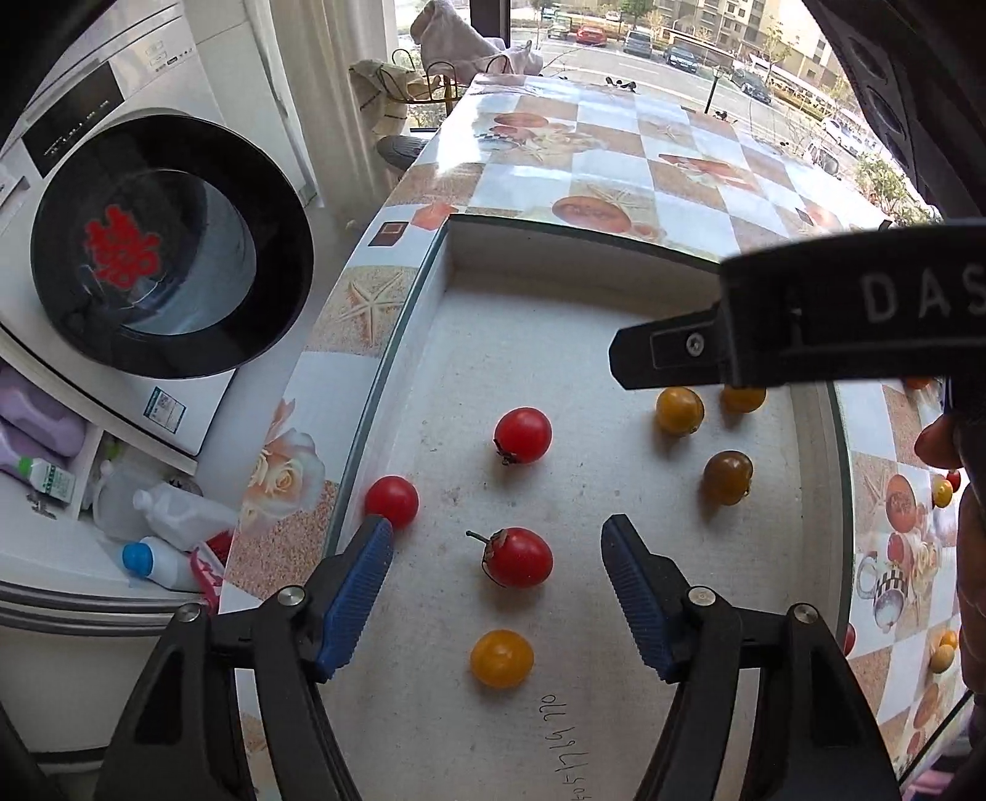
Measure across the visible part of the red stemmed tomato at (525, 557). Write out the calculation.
True span ≈ 2.5 cm
Edges: (481, 561), (552, 555)
Span in pixels = √((552 - 481)² + (561 - 555)²) = 71 px
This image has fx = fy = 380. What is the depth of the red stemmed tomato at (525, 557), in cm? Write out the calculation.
Distance = focal length · true span / span in pixels = 380 · 2.5 / 71 = 13.4 cm
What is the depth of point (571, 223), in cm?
21.8
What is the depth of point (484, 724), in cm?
11.3
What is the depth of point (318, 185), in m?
0.866
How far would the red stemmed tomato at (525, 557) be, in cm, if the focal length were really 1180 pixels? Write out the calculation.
Distance = focal length · true span / span in pixels = 1180 · 2.5 / 71 = 41.5 cm
